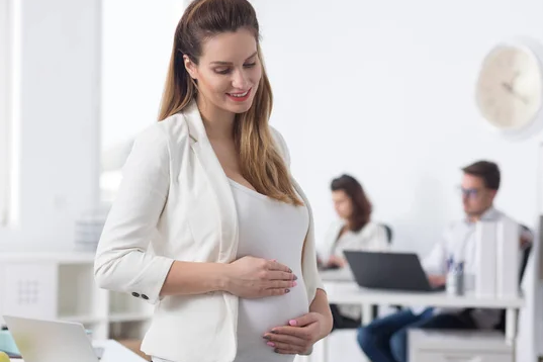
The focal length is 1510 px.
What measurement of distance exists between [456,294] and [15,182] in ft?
14.5

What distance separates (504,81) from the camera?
8083 millimetres

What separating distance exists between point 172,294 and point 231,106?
0.33 metres

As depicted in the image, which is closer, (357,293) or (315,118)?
(357,293)

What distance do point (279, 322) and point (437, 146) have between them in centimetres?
648

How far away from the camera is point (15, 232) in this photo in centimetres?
975

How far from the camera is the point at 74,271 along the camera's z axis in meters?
9.62

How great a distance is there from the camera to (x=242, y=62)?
7.96ft

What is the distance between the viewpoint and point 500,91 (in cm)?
813

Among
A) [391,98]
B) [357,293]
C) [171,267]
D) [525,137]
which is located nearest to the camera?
[171,267]

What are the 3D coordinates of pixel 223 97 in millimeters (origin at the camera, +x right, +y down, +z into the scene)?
(-77, -136, 2451)

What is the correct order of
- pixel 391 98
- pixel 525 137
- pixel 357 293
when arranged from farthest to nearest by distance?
pixel 391 98
pixel 525 137
pixel 357 293

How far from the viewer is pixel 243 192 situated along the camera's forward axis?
7.97ft

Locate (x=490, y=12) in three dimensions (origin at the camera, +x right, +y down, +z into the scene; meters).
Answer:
(1.20, -0.92, 8.26)

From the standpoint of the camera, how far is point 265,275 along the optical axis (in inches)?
92.2

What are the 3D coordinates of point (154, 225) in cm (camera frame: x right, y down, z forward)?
(-18, 7, 236)

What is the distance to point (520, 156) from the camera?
7.96m

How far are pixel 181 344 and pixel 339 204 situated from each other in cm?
660

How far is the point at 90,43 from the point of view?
33.6 ft

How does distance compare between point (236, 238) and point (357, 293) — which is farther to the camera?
point (357, 293)

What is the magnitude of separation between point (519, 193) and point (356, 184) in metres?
1.16

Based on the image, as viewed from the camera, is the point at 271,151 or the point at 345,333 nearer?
the point at 271,151

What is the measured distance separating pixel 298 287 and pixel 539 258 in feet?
13.6
